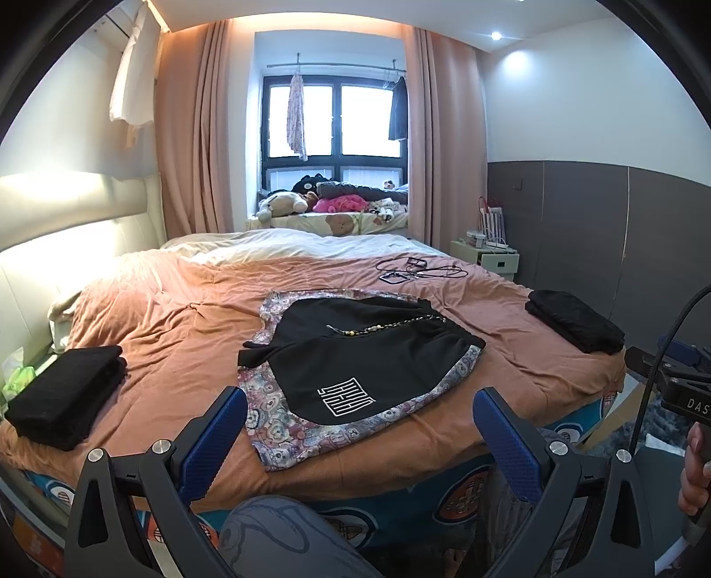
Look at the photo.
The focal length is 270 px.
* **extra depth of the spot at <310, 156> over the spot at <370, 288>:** 5 ft
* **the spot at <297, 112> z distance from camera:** 6 ft
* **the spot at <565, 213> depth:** 4 ft
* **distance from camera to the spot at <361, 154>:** 8 ft
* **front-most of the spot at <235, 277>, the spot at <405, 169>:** the spot at <235, 277>
